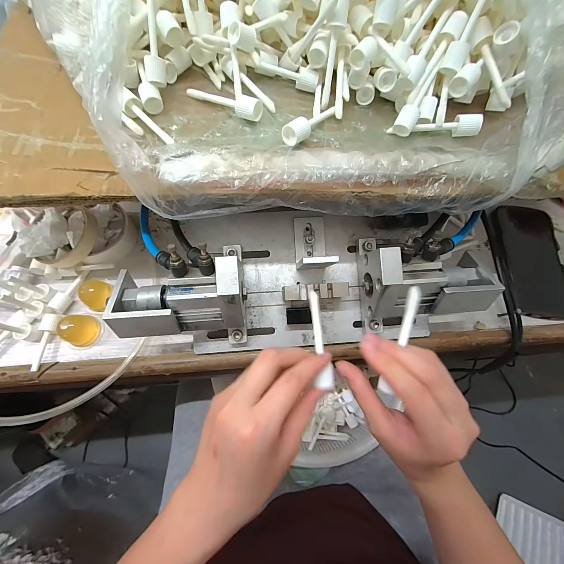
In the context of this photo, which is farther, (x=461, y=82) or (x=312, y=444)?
(x=312, y=444)

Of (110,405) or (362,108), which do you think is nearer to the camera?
(362,108)

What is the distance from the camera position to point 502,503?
905 millimetres

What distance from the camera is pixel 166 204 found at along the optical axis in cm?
23.4

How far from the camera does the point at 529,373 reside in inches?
42.85

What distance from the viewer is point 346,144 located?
0.262m

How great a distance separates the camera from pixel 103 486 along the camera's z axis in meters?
0.694

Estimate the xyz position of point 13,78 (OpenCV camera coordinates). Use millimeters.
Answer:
(-275, -209, 280)

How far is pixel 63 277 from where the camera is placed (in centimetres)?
35.4

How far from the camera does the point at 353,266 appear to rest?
1.073ft

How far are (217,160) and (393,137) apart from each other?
17.8 cm

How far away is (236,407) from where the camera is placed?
17.7cm

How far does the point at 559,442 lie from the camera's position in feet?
3.323

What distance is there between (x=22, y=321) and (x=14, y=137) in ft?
0.662

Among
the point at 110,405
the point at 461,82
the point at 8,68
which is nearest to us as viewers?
the point at 461,82

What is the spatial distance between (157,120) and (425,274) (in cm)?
29.8

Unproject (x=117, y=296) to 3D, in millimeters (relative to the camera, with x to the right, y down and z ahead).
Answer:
(-159, 14, 265)

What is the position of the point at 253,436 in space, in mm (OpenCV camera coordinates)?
(-17, 93, 164)

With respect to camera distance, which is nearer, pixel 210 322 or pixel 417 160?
pixel 417 160

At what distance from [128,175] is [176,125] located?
0.282 ft

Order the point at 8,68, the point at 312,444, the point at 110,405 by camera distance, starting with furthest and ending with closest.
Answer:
the point at 110,405 → the point at 312,444 → the point at 8,68

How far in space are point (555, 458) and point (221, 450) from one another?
145.8cm

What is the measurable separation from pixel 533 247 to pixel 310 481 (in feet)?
1.736
